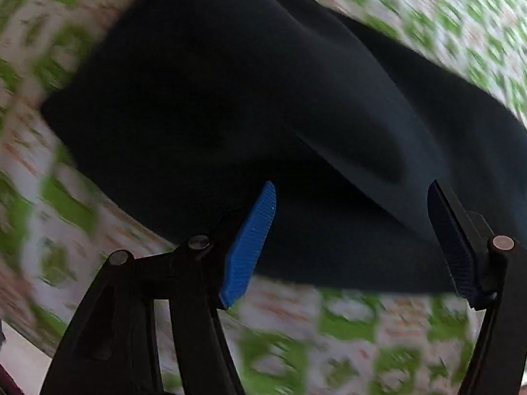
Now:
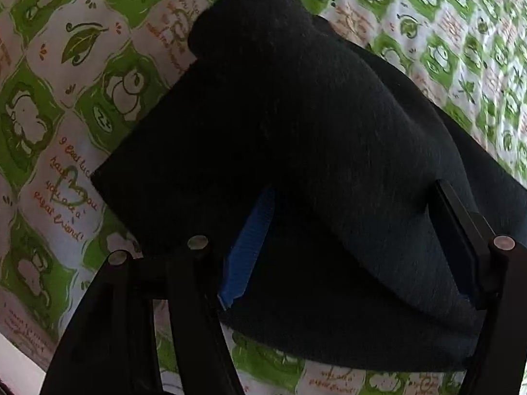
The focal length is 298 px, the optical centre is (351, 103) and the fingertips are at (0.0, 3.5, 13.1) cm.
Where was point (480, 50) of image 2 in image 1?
out of view
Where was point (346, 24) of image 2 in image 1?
out of view
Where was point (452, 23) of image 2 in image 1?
out of view
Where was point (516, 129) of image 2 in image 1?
[461, 38]
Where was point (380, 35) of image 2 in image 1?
out of view
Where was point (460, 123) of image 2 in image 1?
[383, 32]
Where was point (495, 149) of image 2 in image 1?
[435, 56]
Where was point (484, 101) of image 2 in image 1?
[412, 13]
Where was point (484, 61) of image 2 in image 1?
out of view
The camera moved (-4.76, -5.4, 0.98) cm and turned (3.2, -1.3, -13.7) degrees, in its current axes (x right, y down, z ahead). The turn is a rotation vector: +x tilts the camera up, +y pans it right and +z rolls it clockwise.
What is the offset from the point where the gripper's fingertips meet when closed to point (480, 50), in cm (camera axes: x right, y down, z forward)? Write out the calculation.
Same point in image 1: out of view, so can't triangulate
Depth: about 29.4 cm
Right of the camera: about 13.7 cm
Down from the camera: about -5.7 cm
From the fingertips = (right, down, depth) - fingertips = (13.7, -5.7, 29.4) - (0.0, 3.5, 13.1) = (13.7, -9.2, 16.3) cm
Between the fingers? no
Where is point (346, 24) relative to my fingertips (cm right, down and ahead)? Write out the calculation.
Same point in image 1: out of view, so can't triangulate
Depth: about 20.1 cm
Right of the camera: about -0.4 cm
Down from the camera: about -5.5 cm
From the fingertips = (right, down, depth) - fingertips = (-0.4, -5.5, 20.1) - (0.0, 3.5, 13.1) = (-0.4, -9.0, 7.0) cm
Between the fingers? no
